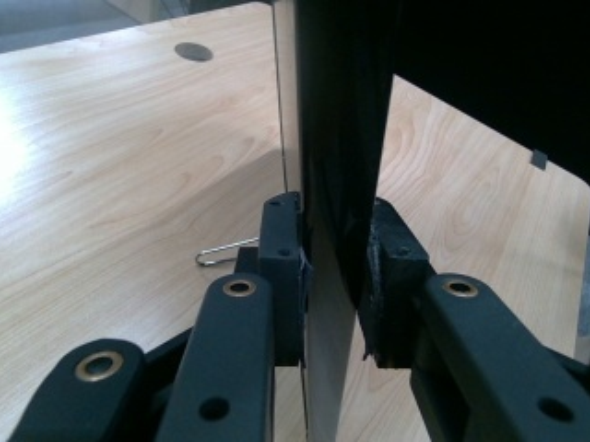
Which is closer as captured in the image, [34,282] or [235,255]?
[34,282]

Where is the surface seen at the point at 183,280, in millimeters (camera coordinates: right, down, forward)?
(-79, 43, 282)

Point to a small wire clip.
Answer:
(225, 251)

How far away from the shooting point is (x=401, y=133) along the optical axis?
0.510 metres

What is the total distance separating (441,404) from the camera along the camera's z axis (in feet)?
0.229

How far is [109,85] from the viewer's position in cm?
41.3

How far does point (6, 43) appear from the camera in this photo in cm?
147.4

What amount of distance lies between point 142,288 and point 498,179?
43.2cm

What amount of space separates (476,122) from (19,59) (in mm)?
583

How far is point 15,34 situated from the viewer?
5.011 ft

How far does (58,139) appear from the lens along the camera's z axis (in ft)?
1.116

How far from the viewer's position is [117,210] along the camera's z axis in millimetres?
307

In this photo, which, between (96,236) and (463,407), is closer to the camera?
(463,407)

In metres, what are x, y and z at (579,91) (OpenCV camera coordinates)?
(0.578, -0.264, 0.823)

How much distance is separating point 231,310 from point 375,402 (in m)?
0.229

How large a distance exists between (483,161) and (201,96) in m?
0.360

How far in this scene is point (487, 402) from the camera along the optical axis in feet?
0.172

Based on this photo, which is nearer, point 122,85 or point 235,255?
point 235,255
